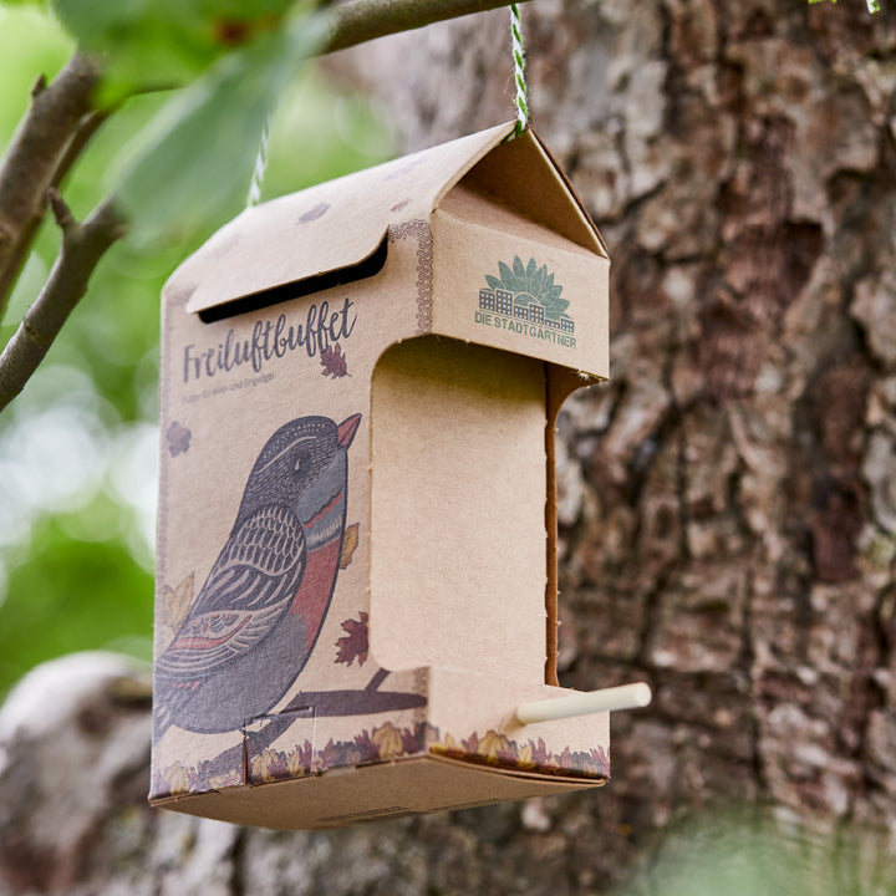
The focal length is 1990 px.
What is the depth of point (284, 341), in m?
0.472
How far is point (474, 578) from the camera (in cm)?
46.0
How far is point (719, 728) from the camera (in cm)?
65.1
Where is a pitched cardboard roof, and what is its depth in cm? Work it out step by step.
Pixel: (371, 212)
Endpoints: (173, 275), (554, 167)
Apparent span = sqrt((554 - 173)^2 + (275 - 167)^2) = 396 px
Physical span: about 9.4 cm
Distance from the camera = focal length * physical span / apparent span = 1990 * 9.4 / 396 = 47.2 cm
